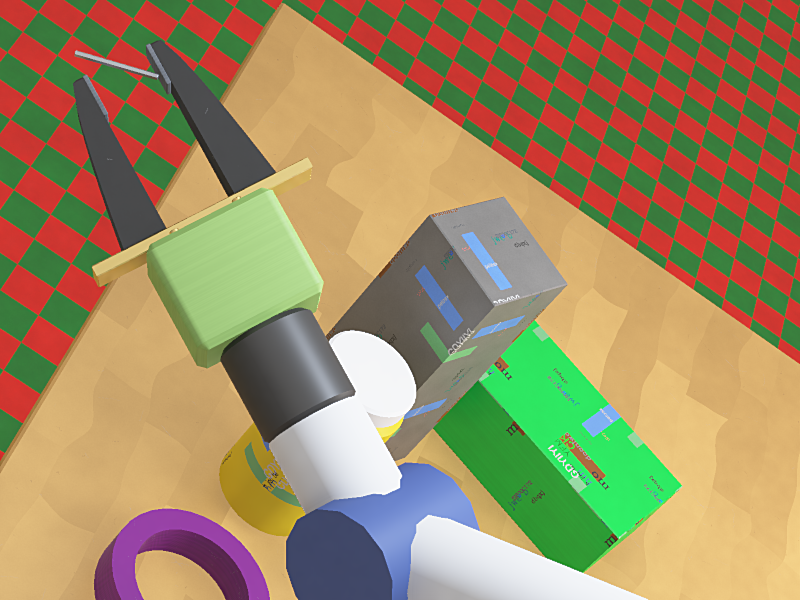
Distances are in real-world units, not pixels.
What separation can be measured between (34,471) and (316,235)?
0.353m

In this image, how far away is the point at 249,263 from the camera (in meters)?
1.133

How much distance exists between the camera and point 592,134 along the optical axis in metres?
3.200

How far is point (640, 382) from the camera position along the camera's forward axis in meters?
1.796

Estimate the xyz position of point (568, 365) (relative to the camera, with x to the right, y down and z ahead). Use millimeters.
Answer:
(118, 46, 1661)

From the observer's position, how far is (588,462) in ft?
5.273

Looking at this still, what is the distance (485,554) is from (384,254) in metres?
0.655

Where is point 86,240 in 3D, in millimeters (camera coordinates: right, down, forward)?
(-337, -64, 2545)

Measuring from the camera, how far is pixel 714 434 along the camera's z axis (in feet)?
5.925

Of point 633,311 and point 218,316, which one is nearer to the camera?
point 218,316

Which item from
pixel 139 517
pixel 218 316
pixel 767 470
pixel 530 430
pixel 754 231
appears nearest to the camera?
pixel 218 316

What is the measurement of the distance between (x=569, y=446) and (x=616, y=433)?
0.051 meters

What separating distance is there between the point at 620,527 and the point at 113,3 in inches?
55.96

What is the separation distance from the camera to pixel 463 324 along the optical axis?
1.447 m

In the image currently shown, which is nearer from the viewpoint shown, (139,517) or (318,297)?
(318,297)

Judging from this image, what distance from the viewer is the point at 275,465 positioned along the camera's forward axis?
1.448 m

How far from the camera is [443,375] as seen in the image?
4.885ft
